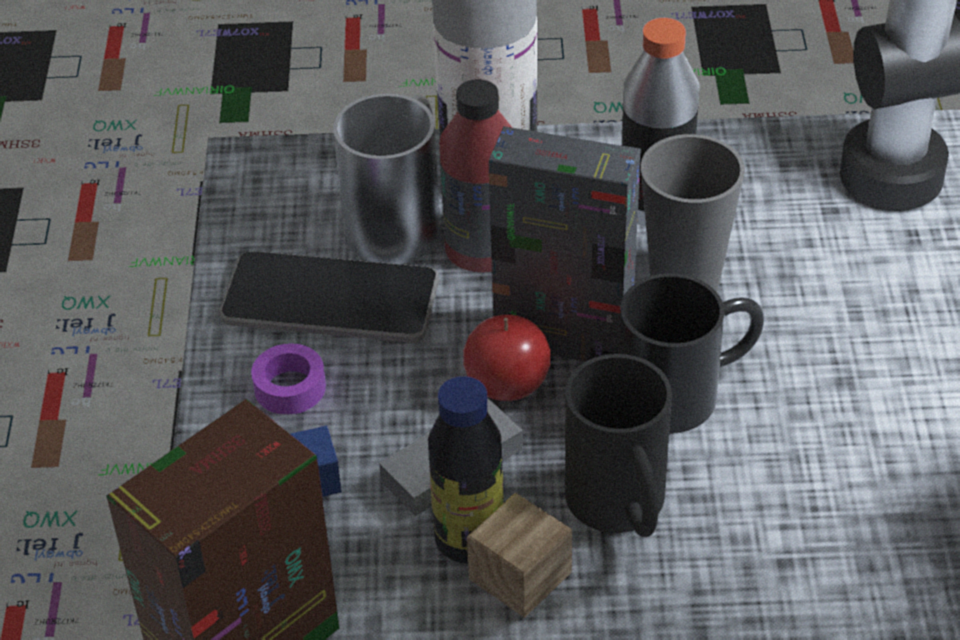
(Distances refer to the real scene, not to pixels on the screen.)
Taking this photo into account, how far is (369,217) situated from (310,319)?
8.8 cm

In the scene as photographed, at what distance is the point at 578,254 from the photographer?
51.22 inches

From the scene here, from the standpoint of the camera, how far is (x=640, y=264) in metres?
1.443

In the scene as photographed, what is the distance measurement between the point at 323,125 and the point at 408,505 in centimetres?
178.8

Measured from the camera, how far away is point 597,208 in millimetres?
1267

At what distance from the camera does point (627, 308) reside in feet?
4.281

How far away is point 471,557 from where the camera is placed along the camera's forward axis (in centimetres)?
122.2

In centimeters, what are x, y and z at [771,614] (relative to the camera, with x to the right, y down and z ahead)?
(18.4, 18.6, 121.9)

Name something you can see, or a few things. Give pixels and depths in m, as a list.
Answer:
- bottle [463,465]: 1.184 m
- box [228,536]: 1.076 m

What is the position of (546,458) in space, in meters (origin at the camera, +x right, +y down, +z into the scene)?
(0.045, 0.094, 1.313)

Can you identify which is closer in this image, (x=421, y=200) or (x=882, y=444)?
(x=882, y=444)

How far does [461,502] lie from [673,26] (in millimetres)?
393

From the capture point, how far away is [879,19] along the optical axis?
10.367ft

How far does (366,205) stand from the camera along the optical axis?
141.1cm

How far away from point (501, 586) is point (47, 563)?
1.335 meters

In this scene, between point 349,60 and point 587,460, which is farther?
point 349,60

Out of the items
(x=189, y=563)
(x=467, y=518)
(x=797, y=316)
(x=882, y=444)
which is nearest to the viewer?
(x=189, y=563)

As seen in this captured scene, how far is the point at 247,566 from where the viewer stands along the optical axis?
110.6 centimetres
